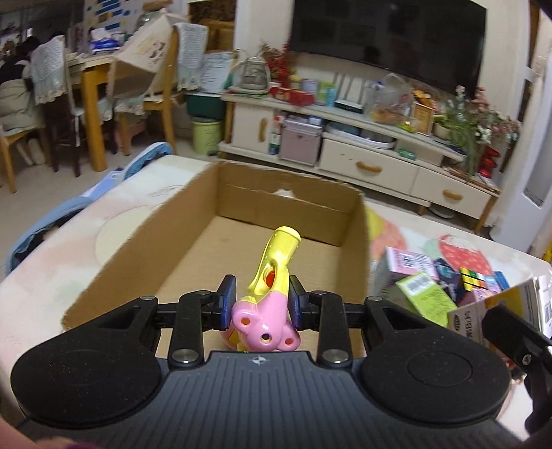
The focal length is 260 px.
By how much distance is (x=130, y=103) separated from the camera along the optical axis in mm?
1365

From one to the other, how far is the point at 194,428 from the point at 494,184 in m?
1.673

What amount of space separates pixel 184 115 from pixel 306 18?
1.012 meters

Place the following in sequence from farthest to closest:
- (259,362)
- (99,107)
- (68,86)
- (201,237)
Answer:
(99,107) > (68,86) > (201,237) > (259,362)

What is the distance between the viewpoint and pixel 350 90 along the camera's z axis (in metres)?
1.357

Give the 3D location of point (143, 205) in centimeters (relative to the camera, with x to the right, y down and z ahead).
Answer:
(-21.2, -3.6, 42.7)

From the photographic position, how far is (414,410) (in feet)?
0.133

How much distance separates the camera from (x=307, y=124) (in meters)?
1.265

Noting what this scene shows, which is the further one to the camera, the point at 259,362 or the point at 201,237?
the point at 201,237

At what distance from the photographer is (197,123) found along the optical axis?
1.524 meters

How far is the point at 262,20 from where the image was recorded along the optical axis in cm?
127.9

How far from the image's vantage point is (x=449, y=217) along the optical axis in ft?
3.946

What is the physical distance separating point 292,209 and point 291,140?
1.052 metres

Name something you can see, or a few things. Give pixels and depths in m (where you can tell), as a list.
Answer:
- desk [51, 262]: 0.298 m
- open cardboard box [241, 243]: 0.367 m
- yellow-and-pink toy [272, 276]
- tabletop [510, 255]

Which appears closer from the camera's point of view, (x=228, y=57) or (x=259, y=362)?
(x=259, y=362)

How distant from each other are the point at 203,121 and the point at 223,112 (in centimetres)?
13.7

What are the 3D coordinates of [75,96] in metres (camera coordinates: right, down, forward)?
(-1.209, -0.817, 1.212)

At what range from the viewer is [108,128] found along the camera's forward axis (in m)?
1.480
